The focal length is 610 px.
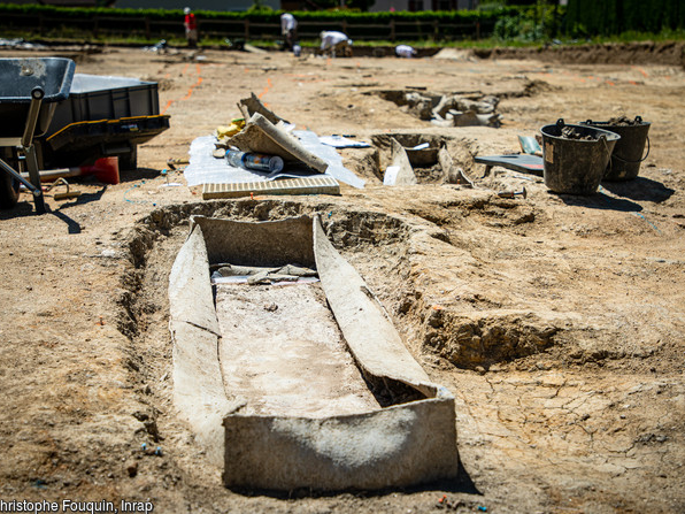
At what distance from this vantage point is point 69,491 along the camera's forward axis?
2.63 meters

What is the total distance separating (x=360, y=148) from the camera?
359 inches

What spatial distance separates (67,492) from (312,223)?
12.0ft

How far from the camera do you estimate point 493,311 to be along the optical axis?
436 centimetres

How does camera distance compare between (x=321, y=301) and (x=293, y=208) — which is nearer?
(x=321, y=301)

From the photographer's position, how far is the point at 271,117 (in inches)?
363

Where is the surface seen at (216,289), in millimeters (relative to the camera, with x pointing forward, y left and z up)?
(5466, 1131, -289)

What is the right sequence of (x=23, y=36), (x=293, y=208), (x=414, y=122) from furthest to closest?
(x=23, y=36) → (x=414, y=122) → (x=293, y=208)

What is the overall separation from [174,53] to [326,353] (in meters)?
21.3

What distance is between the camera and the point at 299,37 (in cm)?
2899

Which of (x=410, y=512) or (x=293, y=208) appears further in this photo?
(x=293, y=208)

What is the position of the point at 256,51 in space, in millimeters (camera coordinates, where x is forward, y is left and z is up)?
(25606, 3607, 8672)

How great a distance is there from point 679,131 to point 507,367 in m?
9.63

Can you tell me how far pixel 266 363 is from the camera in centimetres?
438

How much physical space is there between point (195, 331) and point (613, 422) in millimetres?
2738

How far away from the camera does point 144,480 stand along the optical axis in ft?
9.08

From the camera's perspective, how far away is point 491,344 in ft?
13.9

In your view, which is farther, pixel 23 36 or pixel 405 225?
pixel 23 36

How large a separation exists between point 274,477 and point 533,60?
2489 centimetres

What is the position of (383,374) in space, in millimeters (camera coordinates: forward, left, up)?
(3587, -242, -694)

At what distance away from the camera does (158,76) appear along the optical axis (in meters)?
17.9

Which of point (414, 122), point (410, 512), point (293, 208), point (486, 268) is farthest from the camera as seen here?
point (414, 122)

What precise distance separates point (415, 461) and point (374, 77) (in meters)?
16.8
